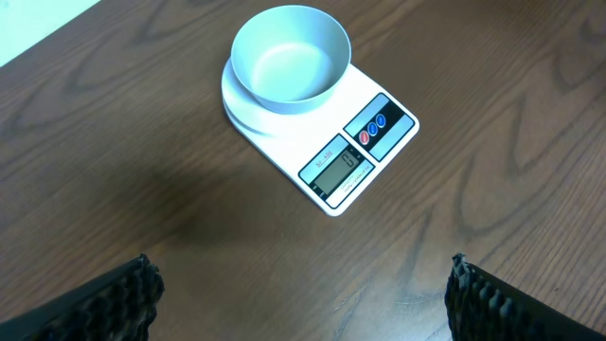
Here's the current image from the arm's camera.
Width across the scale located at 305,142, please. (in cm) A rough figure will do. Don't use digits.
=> fourteen centimetres
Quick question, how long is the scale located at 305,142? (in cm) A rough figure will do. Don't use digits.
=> twenty-one centimetres
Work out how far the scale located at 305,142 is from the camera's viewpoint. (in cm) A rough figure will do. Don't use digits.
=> thirty-four centimetres
